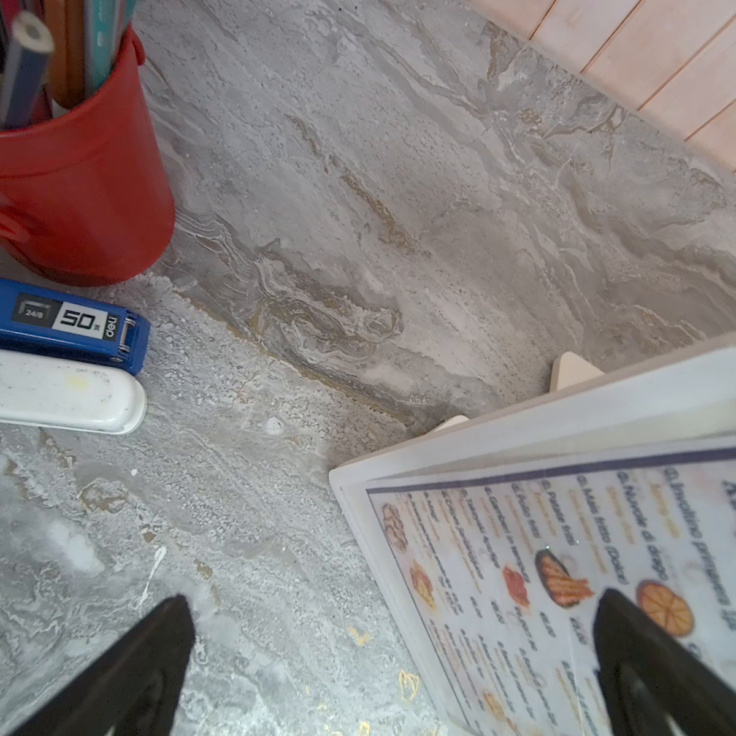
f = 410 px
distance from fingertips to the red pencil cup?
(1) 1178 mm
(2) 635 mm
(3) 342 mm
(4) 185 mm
4
